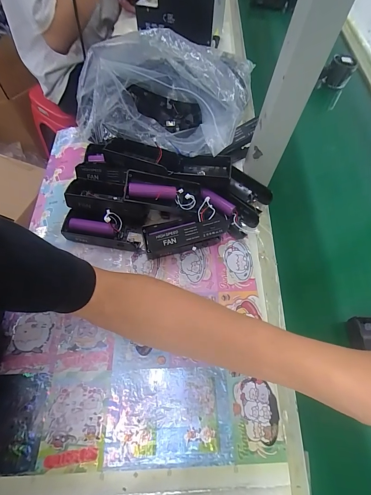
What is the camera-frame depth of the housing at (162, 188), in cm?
36.4
